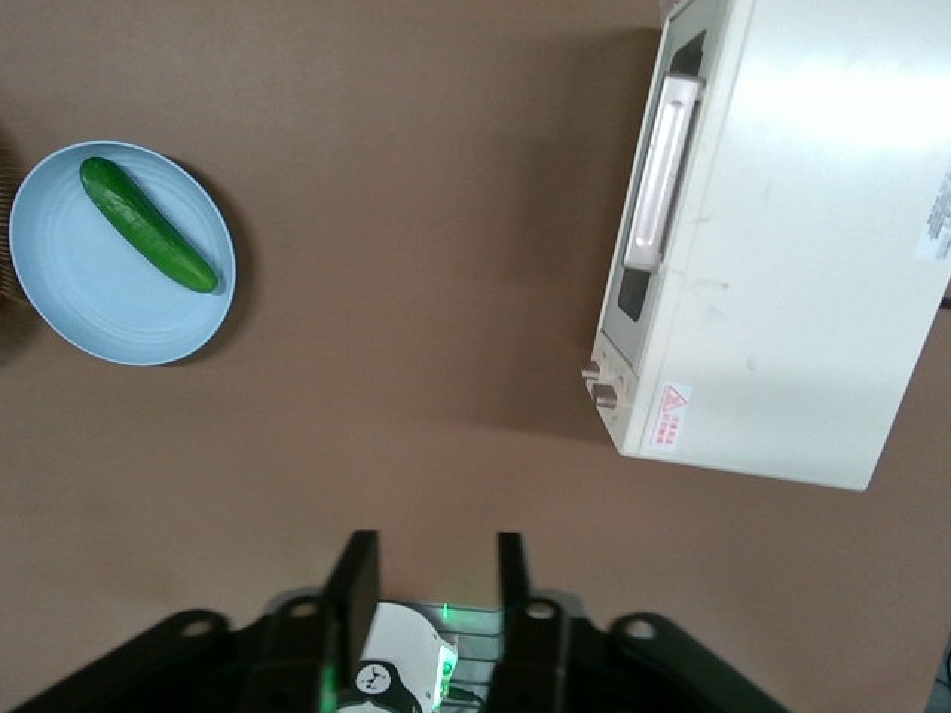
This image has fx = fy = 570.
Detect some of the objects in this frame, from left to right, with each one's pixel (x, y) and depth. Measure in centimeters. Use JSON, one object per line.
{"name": "brown woven basket", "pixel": [17, 315], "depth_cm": 61.6}
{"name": "light blue plate", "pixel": [86, 282], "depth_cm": 60.2}
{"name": "green cucumber", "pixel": [116, 196], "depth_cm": 54.2}
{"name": "white toaster oven", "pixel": [780, 266], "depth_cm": 40.0}

